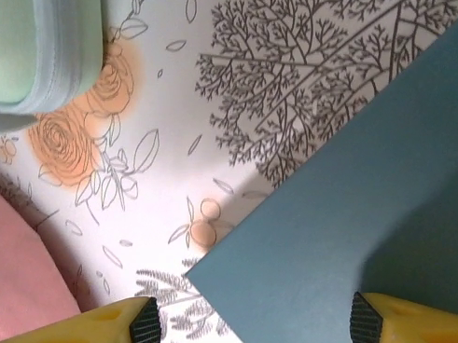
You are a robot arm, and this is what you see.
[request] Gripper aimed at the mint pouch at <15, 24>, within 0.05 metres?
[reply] No
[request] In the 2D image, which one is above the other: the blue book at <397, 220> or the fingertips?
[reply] The blue book at <397, 220>
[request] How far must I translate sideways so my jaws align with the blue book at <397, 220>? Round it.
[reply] Right: 0.03 metres
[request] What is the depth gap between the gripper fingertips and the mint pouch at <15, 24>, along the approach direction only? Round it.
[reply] 0.03 metres
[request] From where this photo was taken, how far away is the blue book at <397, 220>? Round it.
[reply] 0.09 metres
